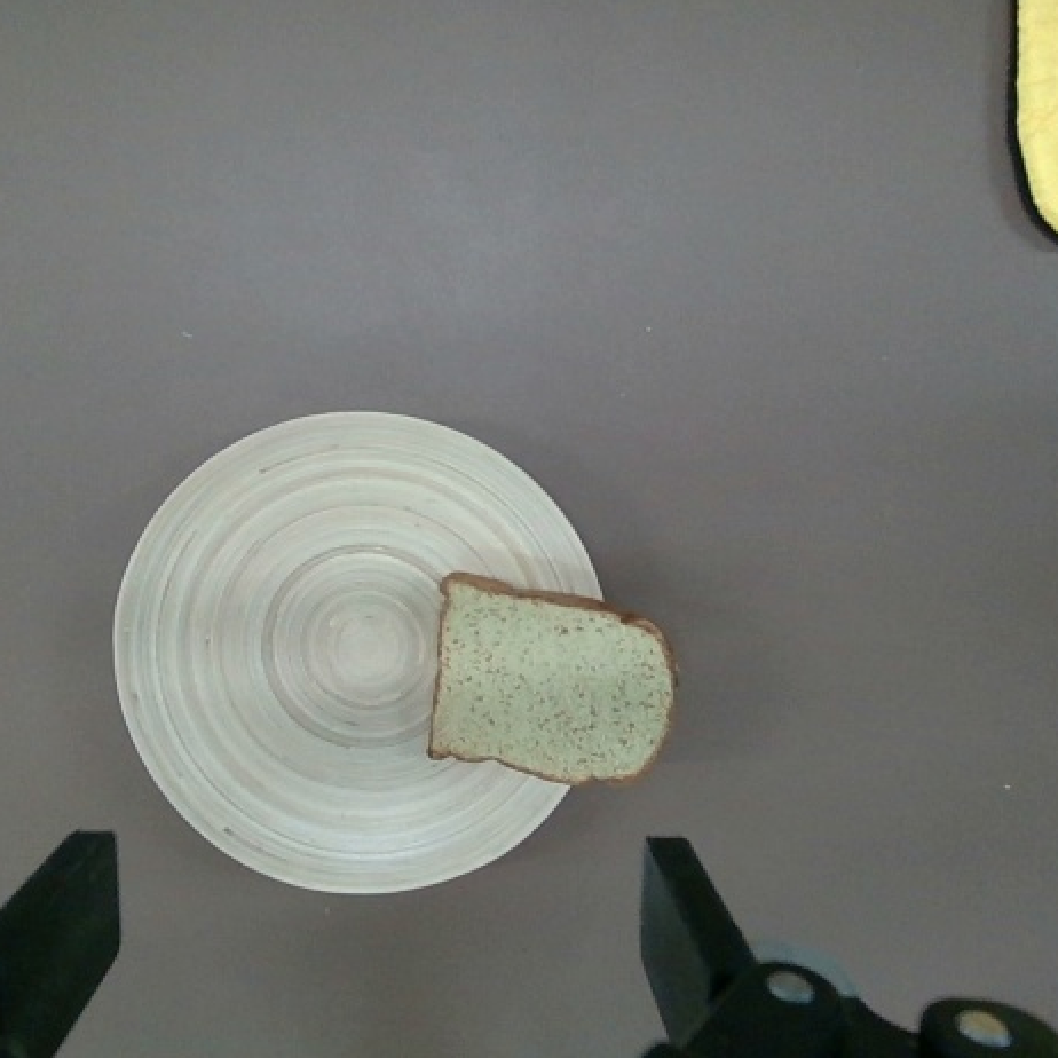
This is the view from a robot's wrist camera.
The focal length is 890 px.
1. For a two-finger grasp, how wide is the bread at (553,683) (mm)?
Approx. 139 mm.
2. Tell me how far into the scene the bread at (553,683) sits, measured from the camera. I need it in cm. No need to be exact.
Approx. 52 cm.
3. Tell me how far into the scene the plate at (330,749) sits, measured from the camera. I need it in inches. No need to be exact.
Approx. 22 in.
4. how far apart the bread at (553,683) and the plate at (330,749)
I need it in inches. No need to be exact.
Approx. 6 in.
